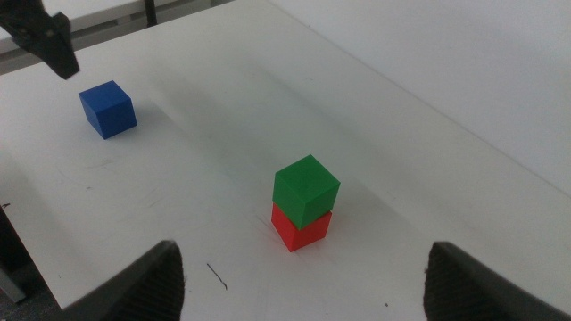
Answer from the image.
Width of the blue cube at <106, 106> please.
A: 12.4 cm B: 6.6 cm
B: 6.6 cm

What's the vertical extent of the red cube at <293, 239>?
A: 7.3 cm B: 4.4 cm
B: 4.4 cm

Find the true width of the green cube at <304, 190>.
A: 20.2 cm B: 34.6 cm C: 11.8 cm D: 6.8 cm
D: 6.8 cm

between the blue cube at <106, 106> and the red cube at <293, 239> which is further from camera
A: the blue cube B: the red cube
A: the blue cube

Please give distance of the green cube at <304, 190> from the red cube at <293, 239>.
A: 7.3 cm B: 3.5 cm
A: 7.3 cm

